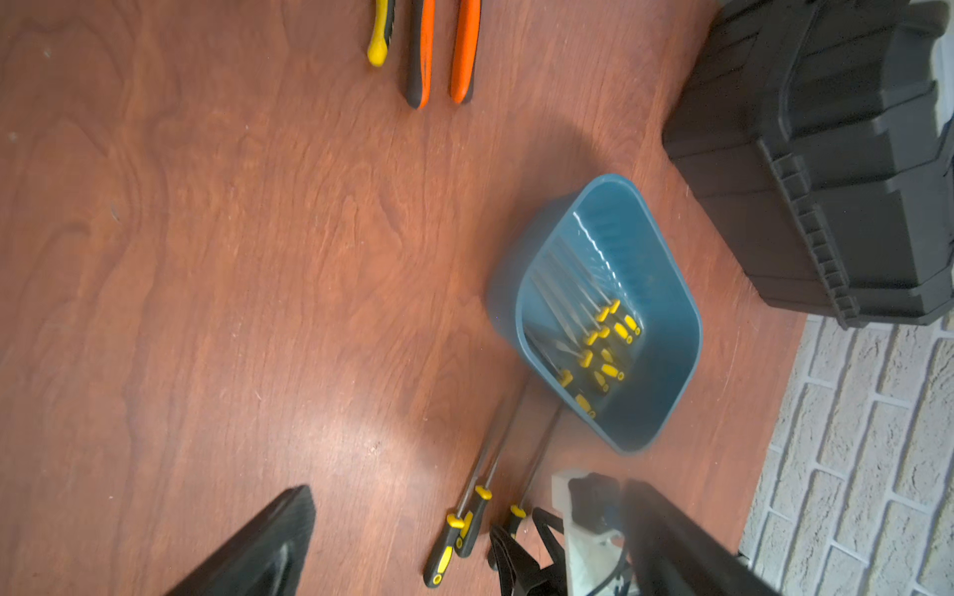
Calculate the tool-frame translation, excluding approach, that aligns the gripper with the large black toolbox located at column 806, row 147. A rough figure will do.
Right 30 centimetres and up 7 centimetres.
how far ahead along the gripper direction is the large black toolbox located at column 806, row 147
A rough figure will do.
About 26 centimetres.
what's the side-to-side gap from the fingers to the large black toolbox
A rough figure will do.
Right 30 centimetres.
